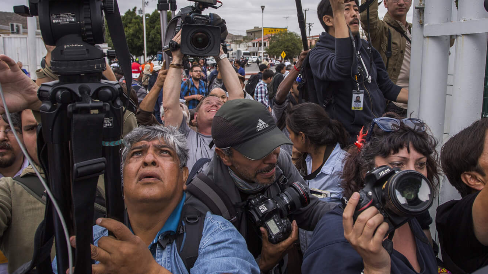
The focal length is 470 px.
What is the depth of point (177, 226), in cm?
111.1
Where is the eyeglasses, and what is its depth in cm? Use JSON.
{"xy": [396, 125], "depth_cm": 117.4}
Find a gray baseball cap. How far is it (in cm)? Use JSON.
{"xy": [246, 128], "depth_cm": 128.4}
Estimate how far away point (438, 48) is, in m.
1.504
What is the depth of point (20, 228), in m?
1.215
